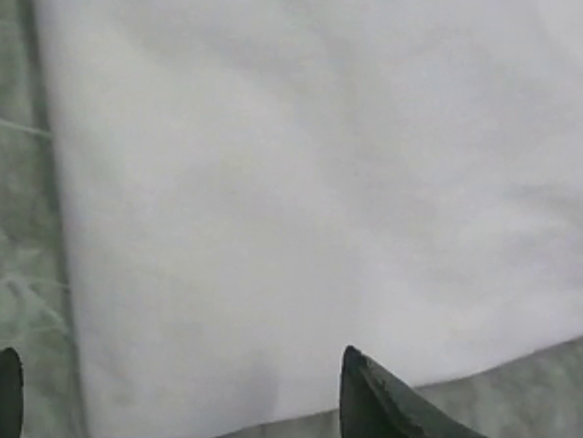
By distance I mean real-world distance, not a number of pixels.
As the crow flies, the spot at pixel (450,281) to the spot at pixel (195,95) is 8.3 centimetres.
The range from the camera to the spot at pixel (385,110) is 18.8 centimetres.
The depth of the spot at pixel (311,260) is 19.0 centimetres.
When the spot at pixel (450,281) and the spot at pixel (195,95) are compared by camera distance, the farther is the spot at pixel (450,281).
